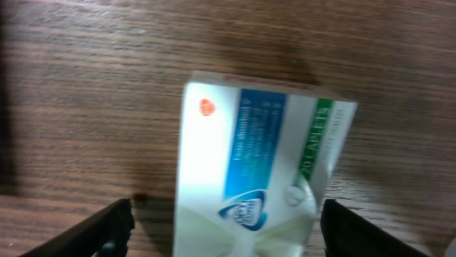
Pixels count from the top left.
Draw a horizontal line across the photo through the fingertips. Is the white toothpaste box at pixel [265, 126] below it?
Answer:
No
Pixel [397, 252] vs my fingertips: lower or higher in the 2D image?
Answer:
Lower
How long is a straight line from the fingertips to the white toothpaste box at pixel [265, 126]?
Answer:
About 4.5 cm
